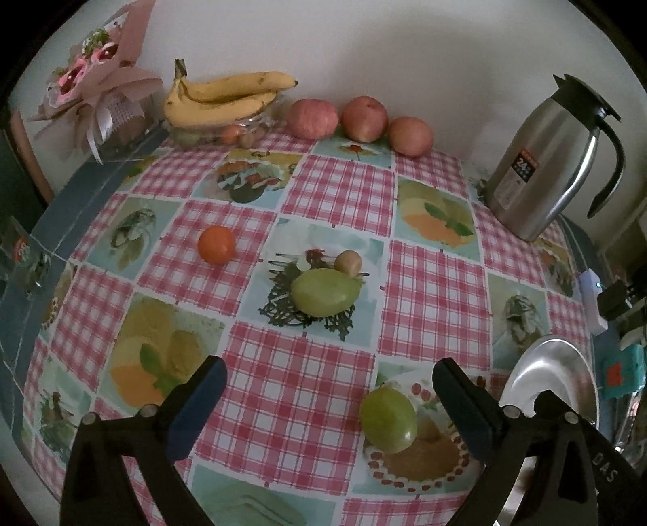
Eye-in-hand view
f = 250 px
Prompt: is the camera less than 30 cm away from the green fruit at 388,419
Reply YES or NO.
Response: YES.

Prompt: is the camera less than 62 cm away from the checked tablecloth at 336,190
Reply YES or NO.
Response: YES.

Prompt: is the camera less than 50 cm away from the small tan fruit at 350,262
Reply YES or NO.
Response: YES.

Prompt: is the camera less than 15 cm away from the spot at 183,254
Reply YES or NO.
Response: NO.

